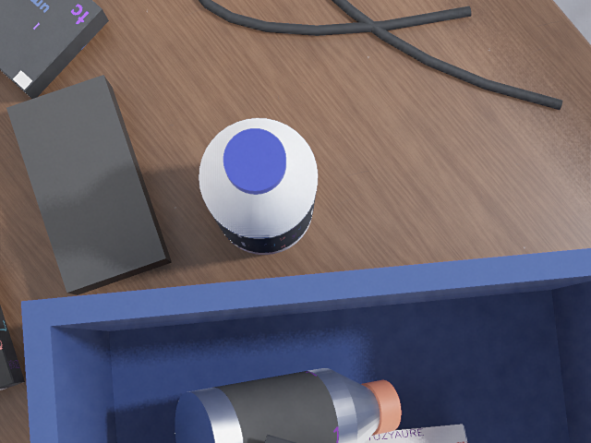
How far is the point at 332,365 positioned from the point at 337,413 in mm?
85

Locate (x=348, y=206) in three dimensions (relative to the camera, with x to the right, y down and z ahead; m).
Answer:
(0.033, -0.010, 0.701)

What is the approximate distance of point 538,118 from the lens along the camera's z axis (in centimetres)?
70.7

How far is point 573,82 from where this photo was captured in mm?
710

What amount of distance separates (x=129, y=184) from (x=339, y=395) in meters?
0.180

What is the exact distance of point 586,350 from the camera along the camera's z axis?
0.622 m

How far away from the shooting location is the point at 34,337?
0.522 meters

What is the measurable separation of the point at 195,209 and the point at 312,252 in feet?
0.256

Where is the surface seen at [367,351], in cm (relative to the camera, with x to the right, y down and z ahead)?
(4.5, 8.0, 68.8)

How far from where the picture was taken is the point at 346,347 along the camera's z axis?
0.688 metres

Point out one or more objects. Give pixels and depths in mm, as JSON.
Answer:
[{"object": "block", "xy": [89, 185], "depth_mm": 669}]

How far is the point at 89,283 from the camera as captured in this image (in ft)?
2.173

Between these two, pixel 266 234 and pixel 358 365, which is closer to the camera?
pixel 266 234

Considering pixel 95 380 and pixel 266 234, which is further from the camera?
pixel 95 380

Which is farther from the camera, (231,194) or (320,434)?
(320,434)

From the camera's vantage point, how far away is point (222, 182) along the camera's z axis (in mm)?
555

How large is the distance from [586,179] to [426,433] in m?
0.191

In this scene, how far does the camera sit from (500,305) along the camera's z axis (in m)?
0.691
